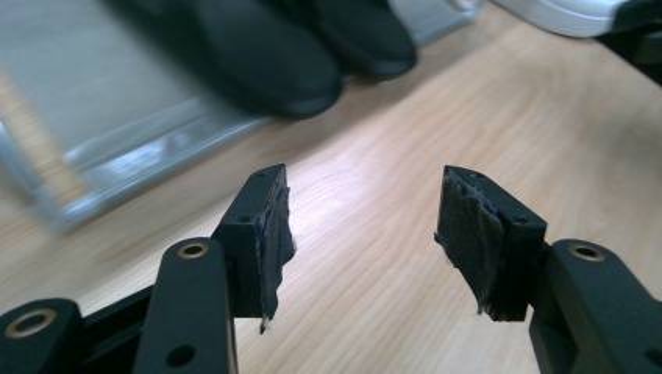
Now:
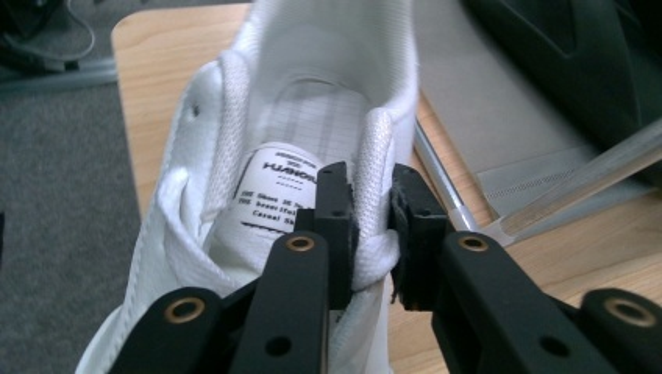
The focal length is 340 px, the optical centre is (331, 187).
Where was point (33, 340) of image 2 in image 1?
out of view
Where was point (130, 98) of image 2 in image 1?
out of view
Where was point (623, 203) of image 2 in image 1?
[252, 135]
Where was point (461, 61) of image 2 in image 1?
[71, 39]
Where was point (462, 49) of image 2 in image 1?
[76, 26]
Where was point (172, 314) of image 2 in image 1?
on the gripper
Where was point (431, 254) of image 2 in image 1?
on the gripper
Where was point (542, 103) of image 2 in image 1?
[167, 63]
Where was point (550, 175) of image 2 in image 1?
[163, 130]
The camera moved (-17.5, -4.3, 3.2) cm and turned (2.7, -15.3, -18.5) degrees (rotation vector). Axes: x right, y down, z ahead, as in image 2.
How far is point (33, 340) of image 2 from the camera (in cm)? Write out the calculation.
In image 1: out of view, so can't triangulate
Estimated depth ≈ 65.4 cm
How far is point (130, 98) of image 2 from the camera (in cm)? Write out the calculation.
In image 1: out of view, so can't triangulate
Estimated depth ≈ 19.3 cm
